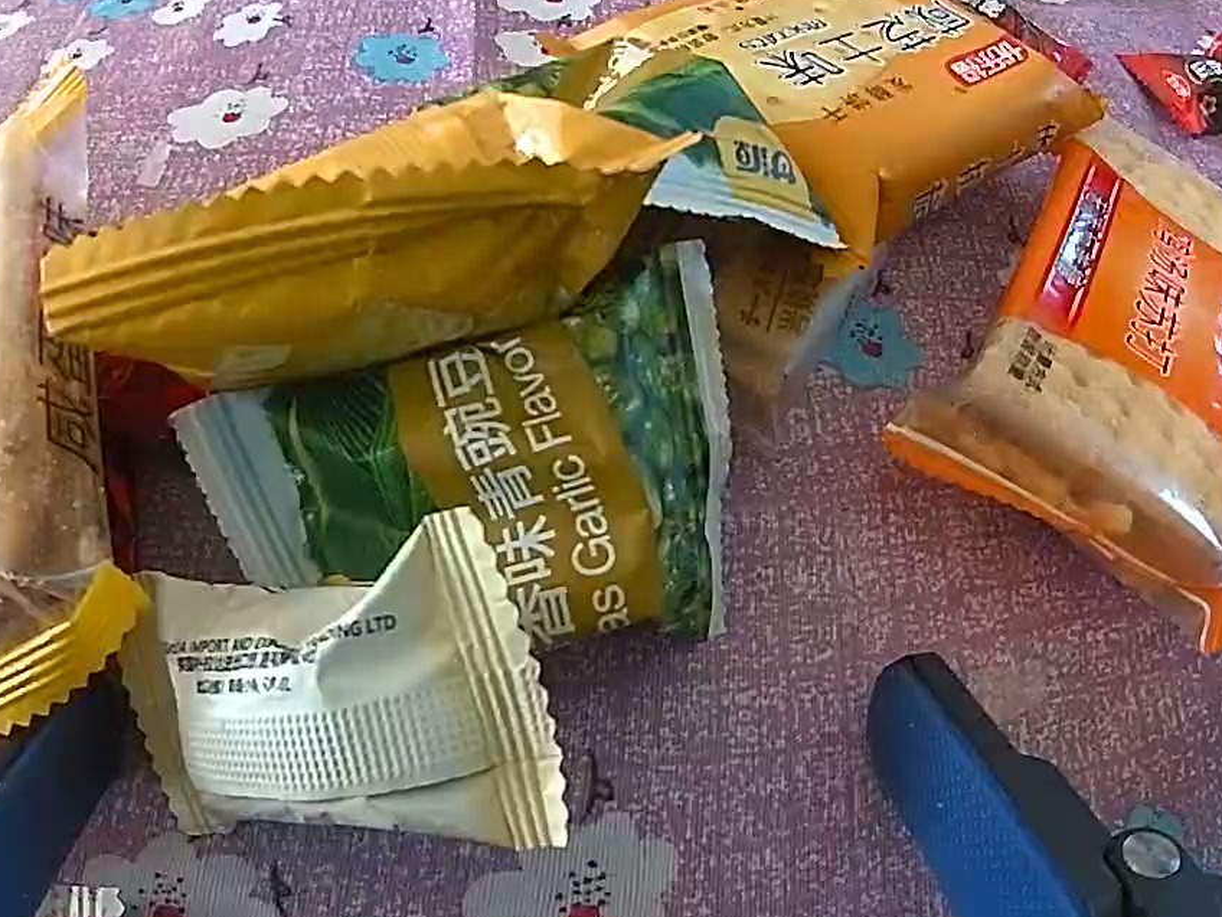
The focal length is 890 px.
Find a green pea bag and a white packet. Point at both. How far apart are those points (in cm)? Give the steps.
Green pea bag: pixel (580, 428), depth ≈ 10.0 cm
White packet: pixel (395, 701), depth ≈ 8.1 cm
Difference in the image plane ≈ 3.2 cm
Depth difference = 10.0 - 8.1 = 1.9 cm
Straight-line distance = √(difference in the image plane² + depth difference²) = √(3.2² + 1.9²) = 3.7 cm
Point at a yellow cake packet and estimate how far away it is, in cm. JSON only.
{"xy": [476, 214], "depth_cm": 9.1}
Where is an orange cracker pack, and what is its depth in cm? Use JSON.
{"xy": [1108, 395], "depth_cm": 11.8}
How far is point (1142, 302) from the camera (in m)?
0.128
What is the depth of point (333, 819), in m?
0.082
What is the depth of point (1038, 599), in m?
0.118
